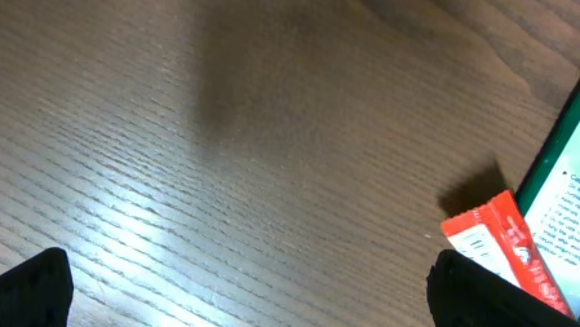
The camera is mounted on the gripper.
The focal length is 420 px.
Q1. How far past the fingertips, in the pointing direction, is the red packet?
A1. The red packet is 7.8 centimetres ahead.

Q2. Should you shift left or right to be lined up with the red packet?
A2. right

